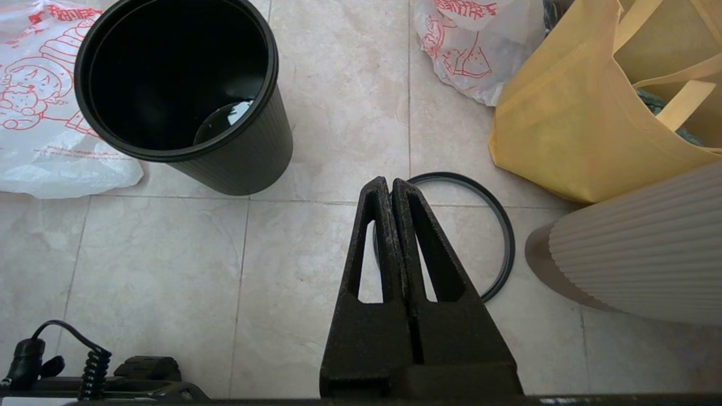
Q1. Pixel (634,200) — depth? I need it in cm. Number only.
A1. 43.8

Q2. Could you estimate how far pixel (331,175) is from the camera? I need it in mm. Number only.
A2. 701

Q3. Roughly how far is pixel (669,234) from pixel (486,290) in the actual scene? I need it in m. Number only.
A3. 0.322

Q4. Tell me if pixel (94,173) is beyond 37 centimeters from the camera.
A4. Yes.

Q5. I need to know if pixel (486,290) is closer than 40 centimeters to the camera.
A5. No.

